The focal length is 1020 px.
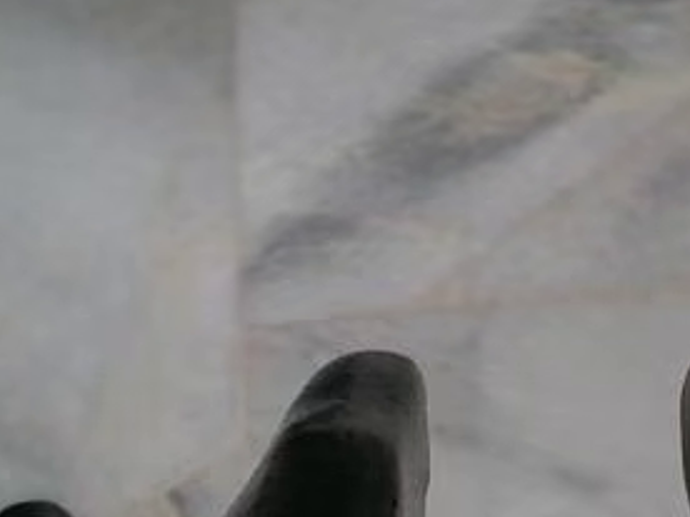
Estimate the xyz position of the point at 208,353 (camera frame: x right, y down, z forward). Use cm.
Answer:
(-9.4, 6.6, 70.9)

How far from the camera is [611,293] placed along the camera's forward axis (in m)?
0.677

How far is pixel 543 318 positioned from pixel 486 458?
101 millimetres

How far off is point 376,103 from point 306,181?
0.243ft

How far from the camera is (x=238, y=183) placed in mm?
732

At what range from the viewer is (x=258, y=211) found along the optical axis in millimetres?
725

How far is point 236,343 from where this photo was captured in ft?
2.322

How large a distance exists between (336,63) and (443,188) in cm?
12.2

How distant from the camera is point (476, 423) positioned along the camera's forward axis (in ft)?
2.199

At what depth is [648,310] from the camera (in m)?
0.672

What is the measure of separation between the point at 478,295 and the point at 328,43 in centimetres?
21.4

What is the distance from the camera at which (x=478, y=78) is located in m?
0.720

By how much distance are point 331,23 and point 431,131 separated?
0.111 m

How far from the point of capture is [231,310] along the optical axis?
2.340ft

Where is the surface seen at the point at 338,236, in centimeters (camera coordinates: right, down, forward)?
(-0.5, -1.5, 71.3)

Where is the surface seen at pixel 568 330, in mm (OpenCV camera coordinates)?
(149, 49, 676)

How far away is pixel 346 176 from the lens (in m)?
0.721
